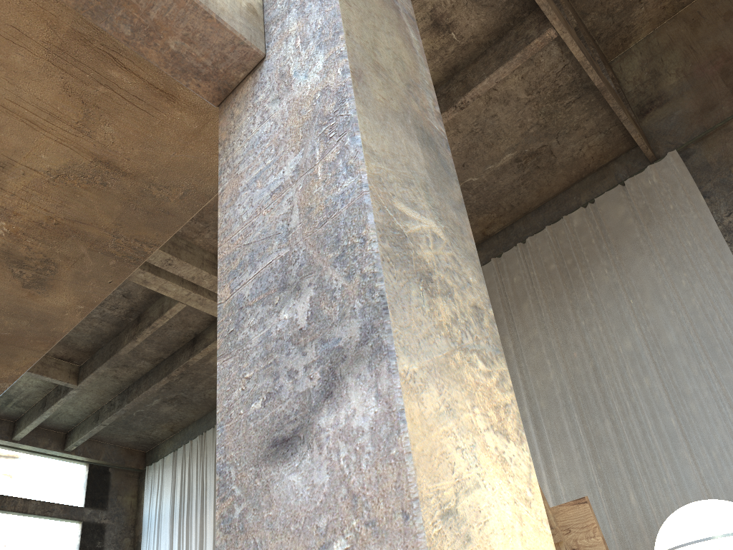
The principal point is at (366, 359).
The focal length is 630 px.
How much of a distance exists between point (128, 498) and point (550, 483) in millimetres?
13937

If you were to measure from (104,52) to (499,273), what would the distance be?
1005 centimetres

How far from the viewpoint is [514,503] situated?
166 centimetres

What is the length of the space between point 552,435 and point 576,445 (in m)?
0.46

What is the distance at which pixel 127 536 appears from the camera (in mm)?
18770

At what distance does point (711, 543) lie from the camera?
53.4 inches

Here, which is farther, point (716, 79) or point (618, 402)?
point (716, 79)

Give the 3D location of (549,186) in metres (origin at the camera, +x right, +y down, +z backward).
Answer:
(3.46, -3.28, -11.90)

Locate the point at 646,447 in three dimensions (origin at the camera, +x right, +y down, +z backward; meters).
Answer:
(4.15, 1.29, -9.35)

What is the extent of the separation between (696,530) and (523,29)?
9.25 meters

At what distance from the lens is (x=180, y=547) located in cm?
1686

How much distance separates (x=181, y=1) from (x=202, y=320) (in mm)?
12374

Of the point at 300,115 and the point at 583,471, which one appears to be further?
the point at 583,471

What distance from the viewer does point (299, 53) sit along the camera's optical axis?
7.75 ft

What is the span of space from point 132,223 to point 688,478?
8144 millimetres

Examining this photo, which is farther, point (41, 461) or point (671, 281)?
point (41, 461)

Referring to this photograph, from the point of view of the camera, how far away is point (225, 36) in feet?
8.08

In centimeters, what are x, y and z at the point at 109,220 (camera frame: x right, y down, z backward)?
(-161, -87, -394)

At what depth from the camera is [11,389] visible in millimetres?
15904

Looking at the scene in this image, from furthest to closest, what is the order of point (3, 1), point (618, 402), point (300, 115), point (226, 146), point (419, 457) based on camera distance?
point (618, 402)
point (3, 1)
point (226, 146)
point (300, 115)
point (419, 457)

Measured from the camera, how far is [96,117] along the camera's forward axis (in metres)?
3.30

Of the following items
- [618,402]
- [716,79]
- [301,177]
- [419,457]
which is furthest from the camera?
[716,79]

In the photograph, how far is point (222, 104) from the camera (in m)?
2.71
